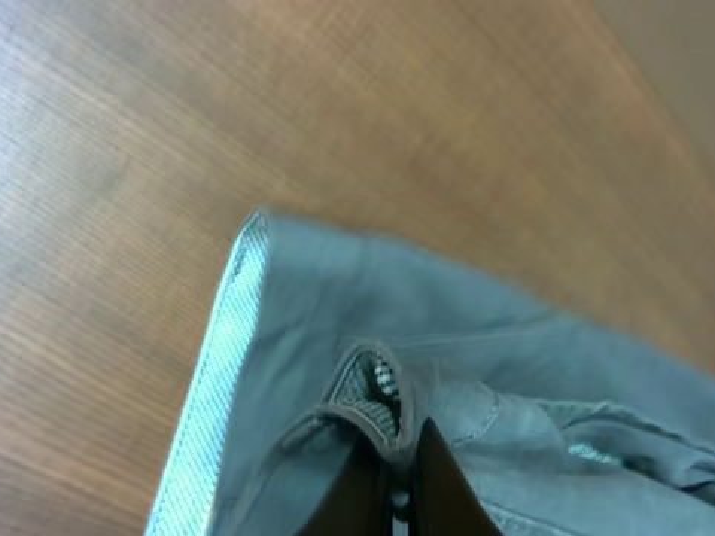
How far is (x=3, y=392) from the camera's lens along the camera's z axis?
0.537 ft

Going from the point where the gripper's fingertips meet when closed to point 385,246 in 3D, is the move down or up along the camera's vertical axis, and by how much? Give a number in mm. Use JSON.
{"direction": "up", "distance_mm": 44}

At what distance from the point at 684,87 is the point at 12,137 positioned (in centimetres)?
39.0

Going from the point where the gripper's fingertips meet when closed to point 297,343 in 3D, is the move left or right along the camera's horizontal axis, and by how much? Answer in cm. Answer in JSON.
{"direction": "left", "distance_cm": 3.4}

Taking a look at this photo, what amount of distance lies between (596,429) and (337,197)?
20.7cm

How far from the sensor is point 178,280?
190mm

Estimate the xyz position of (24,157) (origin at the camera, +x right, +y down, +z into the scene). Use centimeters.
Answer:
(-11.1, -3.7, 17.3)

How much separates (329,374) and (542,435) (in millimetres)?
125

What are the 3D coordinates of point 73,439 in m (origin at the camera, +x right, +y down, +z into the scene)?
(-0.094, 0.058, 0.170)

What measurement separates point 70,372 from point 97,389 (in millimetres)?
10

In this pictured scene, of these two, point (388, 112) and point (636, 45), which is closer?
point (388, 112)

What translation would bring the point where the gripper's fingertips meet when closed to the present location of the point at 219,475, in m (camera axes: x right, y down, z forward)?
(-0.061, 0.045, 0.094)

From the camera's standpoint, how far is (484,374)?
0.251m

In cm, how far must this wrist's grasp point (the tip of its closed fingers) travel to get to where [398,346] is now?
13.5

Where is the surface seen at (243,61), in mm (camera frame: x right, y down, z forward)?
(-48, -87, 210)

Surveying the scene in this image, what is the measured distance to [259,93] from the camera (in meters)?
0.212

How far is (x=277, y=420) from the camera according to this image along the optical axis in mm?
202

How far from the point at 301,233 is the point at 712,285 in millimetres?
348

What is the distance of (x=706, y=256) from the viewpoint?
0.362 meters

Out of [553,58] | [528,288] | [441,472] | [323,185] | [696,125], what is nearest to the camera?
[441,472]

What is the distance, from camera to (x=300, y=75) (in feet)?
0.723

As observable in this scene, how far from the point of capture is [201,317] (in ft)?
0.630

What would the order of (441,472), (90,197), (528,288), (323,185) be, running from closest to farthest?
(441,472)
(90,197)
(323,185)
(528,288)

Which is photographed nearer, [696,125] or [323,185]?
[323,185]

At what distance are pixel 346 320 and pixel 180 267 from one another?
72mm

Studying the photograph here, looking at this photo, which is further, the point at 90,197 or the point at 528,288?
the point at 528,288

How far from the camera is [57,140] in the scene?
178 mm
